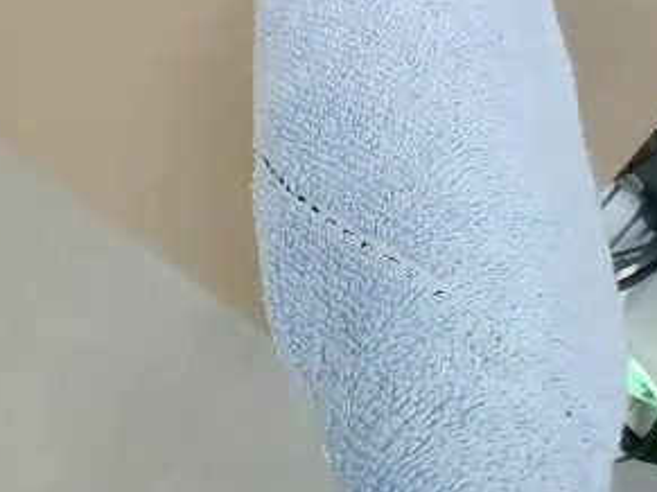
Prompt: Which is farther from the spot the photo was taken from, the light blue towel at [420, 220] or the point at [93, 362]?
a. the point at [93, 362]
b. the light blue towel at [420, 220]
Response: a.

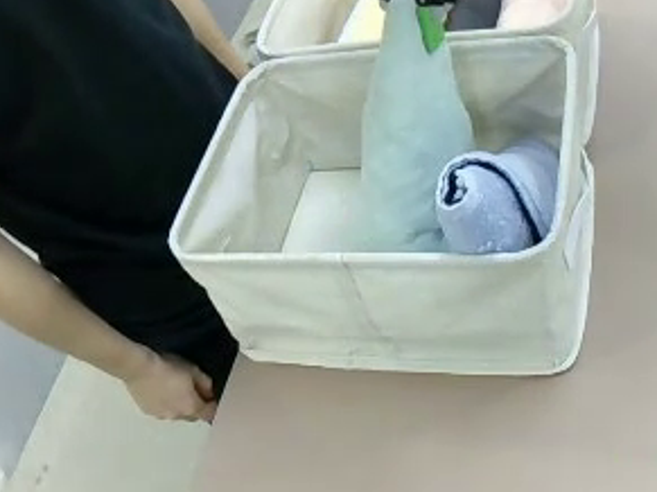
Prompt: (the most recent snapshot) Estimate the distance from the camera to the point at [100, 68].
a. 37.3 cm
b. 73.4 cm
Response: b.

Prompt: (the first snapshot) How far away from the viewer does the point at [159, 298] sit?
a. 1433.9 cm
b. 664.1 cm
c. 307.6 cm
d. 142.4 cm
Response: d.

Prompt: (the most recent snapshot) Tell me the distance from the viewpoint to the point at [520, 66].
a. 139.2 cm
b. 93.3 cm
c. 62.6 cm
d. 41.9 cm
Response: c.

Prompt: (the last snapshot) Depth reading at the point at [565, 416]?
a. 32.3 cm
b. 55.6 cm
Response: b.

